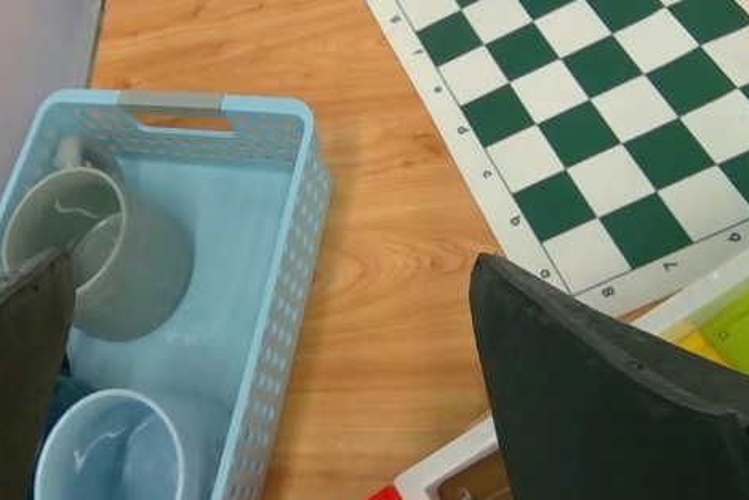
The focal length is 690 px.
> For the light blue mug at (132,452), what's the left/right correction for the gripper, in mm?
left: 88 millimetres
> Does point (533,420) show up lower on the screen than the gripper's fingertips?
yes
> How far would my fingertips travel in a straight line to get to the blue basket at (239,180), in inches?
14.0 inches
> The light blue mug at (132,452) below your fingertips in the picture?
yes
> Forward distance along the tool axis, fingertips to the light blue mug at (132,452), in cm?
5.8 centimetres
